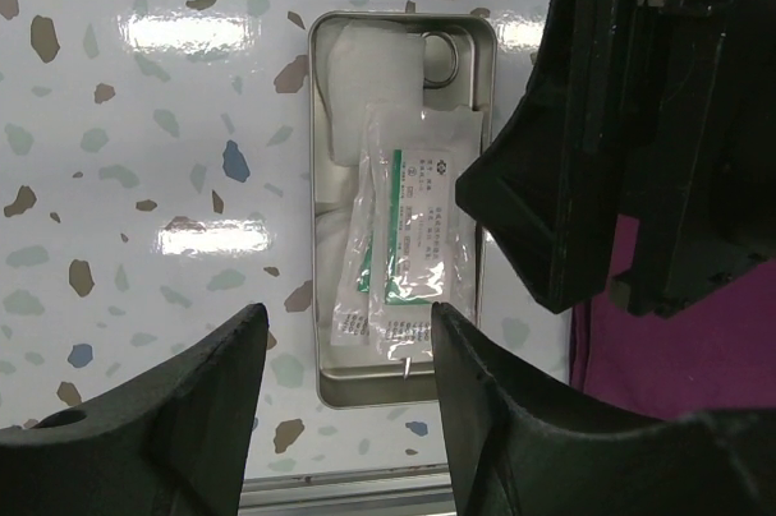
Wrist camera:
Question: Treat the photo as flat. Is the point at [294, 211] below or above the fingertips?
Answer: above

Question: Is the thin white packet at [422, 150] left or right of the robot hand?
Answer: right

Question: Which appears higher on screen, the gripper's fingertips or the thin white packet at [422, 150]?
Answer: the thin white packet at [422, 150]

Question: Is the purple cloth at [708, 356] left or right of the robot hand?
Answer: right

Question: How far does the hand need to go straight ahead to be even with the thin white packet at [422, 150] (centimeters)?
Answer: 11.4 cm

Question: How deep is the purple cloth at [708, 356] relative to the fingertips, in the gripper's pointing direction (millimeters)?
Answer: 68 mm

